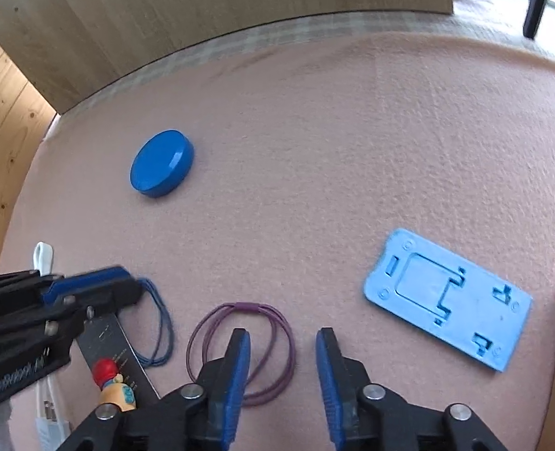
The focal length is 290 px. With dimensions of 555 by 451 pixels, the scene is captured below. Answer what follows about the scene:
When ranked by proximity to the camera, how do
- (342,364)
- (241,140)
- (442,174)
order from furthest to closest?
(241,140)
(442,174)
(342,364)

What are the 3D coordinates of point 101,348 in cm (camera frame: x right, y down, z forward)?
(-12.1, 8.0, 15.5)

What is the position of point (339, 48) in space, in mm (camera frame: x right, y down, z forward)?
(45, -133, 180)

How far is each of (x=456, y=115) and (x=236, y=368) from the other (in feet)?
0.554

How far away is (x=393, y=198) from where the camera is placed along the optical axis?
0.130 meters

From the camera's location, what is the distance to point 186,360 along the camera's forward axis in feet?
0.439

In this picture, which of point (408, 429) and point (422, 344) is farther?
point (422, 344)

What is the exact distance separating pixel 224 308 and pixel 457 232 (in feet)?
0.392

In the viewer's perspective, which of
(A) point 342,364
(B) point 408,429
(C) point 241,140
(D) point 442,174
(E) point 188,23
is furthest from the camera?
(E) point 188,23

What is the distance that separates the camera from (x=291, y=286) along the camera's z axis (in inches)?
5.18

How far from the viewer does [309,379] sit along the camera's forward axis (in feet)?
0.369

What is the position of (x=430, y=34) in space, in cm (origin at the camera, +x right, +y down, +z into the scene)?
(11.5, -15.1, 16.1)

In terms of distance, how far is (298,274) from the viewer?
0.133 m

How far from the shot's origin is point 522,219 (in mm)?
103

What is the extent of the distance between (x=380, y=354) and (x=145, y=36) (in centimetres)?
34.9

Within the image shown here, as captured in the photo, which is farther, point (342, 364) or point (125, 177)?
point (125, 177)

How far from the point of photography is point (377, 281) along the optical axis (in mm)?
115

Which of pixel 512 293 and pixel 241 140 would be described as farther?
pixel 241 140

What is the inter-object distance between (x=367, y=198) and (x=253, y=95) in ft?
0.370

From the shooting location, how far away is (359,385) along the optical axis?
78mm

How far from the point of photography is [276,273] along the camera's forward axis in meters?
0.137

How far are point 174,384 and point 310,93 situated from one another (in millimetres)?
192

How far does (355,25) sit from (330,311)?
220 millimetres
